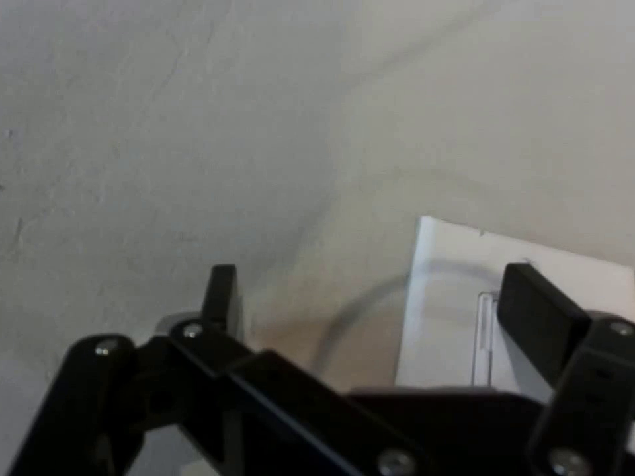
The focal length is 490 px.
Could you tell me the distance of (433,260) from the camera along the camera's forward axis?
0.608 feet

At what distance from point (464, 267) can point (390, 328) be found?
3.8cm

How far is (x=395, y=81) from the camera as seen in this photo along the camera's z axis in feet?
0.779

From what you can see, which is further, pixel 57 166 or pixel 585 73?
pixel 585 73

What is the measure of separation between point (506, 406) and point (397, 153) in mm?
137

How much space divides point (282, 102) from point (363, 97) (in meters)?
0.038

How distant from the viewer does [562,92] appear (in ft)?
0.806

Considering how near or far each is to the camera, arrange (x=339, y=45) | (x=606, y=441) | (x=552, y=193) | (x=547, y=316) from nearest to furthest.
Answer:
1. (x=606, y=441)
2. (x=547, y=316)
3. (x=552, y=193)
4. (x=339, y=45)

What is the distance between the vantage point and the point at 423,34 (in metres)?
0.258

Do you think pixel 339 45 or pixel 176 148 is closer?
pixel 176 148

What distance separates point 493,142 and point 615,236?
0.202 ft

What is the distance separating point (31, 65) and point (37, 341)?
137 millimetres

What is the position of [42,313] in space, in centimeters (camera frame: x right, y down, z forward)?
(-9.4, 2.6, 16.0)

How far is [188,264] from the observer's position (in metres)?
0.176

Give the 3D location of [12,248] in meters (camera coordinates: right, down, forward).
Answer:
(-0.113, 0.004, 0.171)

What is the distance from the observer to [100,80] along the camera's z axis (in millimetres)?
217

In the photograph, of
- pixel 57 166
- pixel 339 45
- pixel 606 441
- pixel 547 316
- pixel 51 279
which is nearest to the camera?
pixel 606 441

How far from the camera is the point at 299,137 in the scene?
21.3cm

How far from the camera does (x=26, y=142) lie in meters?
0.196

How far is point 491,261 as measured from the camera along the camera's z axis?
7.36 inches

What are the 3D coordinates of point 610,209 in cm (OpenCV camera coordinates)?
(12.0, -1.2, 21.1)

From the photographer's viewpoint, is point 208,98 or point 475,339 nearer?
point 475,339

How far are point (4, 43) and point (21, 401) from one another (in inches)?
6.85
